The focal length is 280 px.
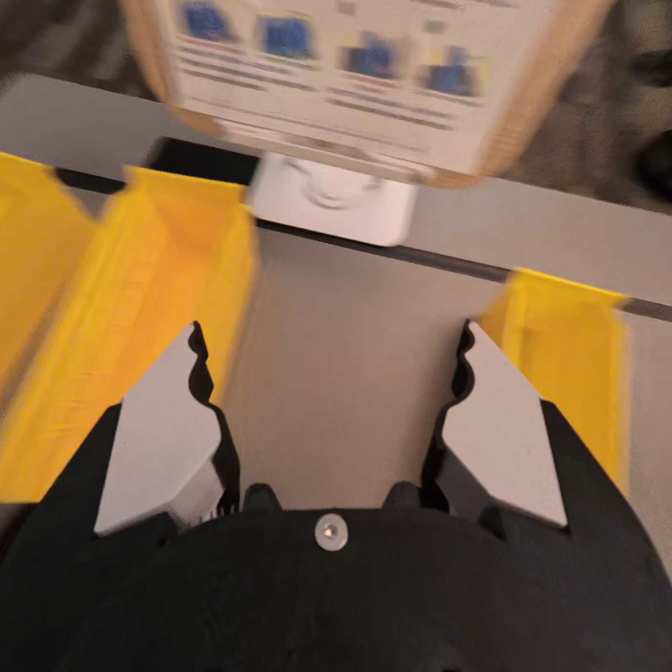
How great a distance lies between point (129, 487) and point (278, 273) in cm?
34.2

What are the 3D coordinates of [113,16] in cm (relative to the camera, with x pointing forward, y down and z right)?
(155.4, -175.8, -122.4)

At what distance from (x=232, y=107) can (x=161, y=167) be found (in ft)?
0.777

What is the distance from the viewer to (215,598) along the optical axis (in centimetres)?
4.3

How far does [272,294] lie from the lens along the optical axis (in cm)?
37.2

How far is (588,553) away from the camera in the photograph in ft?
0.166

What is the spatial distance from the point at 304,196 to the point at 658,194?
188.4 cm

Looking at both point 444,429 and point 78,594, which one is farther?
point 444,429

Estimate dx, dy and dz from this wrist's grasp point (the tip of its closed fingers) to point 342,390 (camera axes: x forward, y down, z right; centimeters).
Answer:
(19.1, 7.9, 0.9)

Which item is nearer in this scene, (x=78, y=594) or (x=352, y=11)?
(x=78, y=594)

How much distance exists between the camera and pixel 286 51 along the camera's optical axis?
22.2cm

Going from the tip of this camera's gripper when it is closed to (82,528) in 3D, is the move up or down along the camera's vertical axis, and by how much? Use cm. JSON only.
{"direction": "down", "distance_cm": 5.0}

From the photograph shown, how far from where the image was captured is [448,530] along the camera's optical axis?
0.050m

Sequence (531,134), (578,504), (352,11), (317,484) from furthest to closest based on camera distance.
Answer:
(531,134) > (317,484) > (352,11) > (578,504)

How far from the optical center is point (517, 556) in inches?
1.88

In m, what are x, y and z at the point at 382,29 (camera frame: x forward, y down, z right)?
(0.203, -0.221, 0.033)

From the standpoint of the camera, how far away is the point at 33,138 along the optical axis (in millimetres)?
422

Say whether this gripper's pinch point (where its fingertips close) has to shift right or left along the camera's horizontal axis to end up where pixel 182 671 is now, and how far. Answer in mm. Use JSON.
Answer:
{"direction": "left", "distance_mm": 18}

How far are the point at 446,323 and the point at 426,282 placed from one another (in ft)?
0.204

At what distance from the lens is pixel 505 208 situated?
16.70 inches

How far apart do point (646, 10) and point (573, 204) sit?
263.1cm

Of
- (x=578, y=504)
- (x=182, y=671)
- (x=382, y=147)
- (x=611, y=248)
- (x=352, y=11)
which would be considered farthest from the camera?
(x=611, y=248)

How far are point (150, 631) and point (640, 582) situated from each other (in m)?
0.078

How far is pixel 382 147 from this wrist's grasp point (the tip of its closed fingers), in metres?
0.195

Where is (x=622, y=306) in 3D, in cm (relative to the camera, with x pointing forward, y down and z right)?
(39.0, -4.1, 39.6)

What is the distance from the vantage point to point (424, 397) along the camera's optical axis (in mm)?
346

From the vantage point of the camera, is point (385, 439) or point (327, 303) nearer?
point (385, 439)
